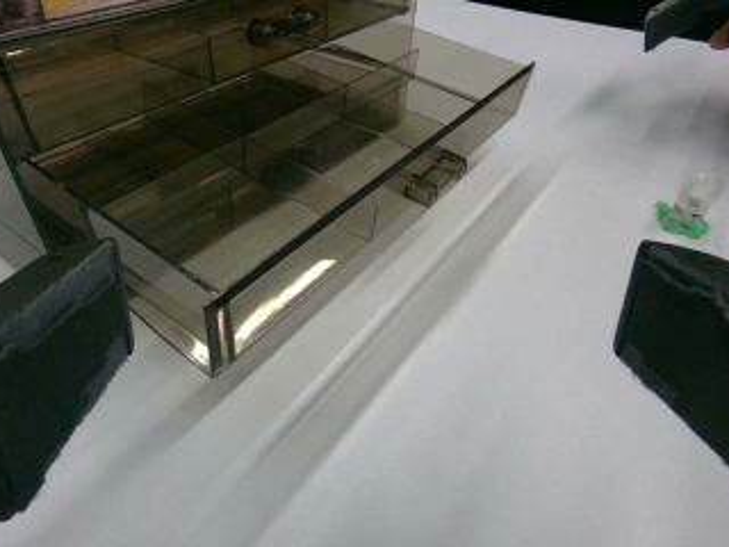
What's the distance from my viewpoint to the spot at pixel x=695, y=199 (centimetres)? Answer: Roughly 25 centimetres
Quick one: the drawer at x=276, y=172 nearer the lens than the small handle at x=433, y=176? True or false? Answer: False
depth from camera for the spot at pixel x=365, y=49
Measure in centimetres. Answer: Roughly 26 centimetres
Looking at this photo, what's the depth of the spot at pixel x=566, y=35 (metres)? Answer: Roughly 0.53 metres
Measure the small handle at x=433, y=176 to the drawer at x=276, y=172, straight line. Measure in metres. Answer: Roughly 0.09 metres
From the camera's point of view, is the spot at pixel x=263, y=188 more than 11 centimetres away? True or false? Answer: True
